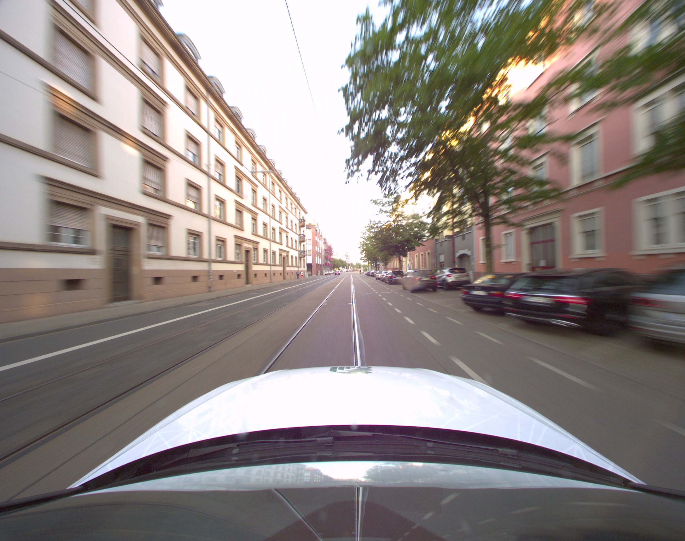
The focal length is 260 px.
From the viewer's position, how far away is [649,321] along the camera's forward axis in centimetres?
432

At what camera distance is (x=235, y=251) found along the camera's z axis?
76.1ft

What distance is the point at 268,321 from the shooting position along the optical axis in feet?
25.7

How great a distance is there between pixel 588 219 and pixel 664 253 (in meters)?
3.42

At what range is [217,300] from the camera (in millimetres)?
14757

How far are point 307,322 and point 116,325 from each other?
19.3 ft

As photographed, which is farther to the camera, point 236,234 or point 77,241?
point 236,234

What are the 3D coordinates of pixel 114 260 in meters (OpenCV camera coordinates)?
(-10.64, -0.38, 11.68)

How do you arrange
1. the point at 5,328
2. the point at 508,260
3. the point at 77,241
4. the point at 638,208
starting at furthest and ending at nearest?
1. the point at 508,260
2. the point at 77,241
3. the point at 638,208
4. the point at 5,328

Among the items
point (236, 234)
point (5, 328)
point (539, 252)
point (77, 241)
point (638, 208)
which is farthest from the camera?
point (236, 234)

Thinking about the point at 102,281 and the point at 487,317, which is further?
the point at 102,281

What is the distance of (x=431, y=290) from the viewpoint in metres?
17.8

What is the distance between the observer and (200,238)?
18.0 metres

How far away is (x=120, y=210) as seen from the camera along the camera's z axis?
1167 cm

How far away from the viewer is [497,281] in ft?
27.8

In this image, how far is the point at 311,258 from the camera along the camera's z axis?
260 feet

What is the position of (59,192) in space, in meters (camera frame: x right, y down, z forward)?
(-10.39, -2.70, 9.24)

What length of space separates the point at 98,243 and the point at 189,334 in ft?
26.7

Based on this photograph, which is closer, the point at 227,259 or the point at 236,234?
the point at 227,259

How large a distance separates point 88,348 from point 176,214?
40.2 feet

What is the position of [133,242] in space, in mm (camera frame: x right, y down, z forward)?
(-10438, -1283, 12527)

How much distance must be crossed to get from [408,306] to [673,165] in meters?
7.77

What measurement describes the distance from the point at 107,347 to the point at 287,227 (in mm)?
38181
